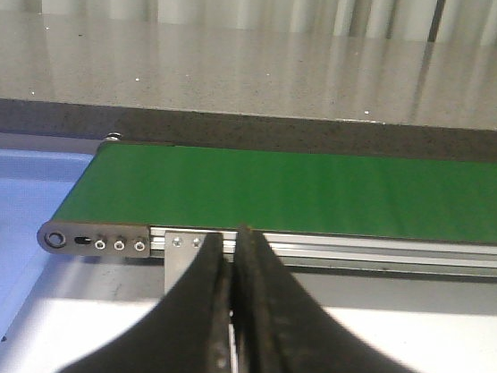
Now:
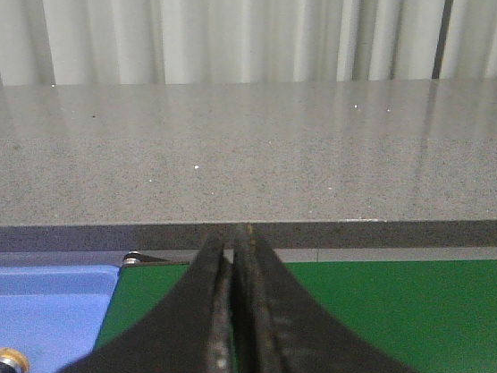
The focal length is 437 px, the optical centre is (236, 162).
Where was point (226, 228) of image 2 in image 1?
[216, 119]
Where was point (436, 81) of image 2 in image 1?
[433, 43]
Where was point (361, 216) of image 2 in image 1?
[358, 118]
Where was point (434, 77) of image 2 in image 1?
[431, 40]
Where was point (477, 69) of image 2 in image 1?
[474, 36]
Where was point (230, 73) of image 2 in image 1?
[225, 18]
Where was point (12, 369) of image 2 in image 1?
out of view
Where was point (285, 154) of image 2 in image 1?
[280, 74]
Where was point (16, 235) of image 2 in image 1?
out of view
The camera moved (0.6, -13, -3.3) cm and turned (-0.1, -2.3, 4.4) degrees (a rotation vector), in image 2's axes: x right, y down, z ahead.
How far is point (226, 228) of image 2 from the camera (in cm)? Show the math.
Match in image 1: (216, 119)
Lens distortion: small
With the camera's turn undone = (216, 119) rotated by (0.1, 2.3, -4.4) degrees = (230, 119)
Shift in y = 119 - 228 = -109 px
Pixels from centre = 119 - 162 = -43 px
Depth = (focal length * move down - pixels from centre * move ahead) / shift = (437 * (-13) - (-43) * (-3.3)) / (-109) = (-5681 - 141.9) / (-109) = -5822.9 / (-109) = 53.4 cm
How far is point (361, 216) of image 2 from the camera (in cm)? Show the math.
Match in image 1: (358, 118)
Lens distortion: small
With the camera's turn undone = (358, 118) rotated by (0.1, 2.3, -4.4) degrees = (373, 107)
Shift in y = 107 - 216 = -109 px
Pixels from centre = 107 - 162 = -55 px
Depth = (focal length * move down - pixels from centre * move ahead) / shift = (437 * (-13) - (-55) * (-3.3)) / (-109) = (-5681 - 181.5) / (-109) = -5862.5 / (-109) = 53.8 cm
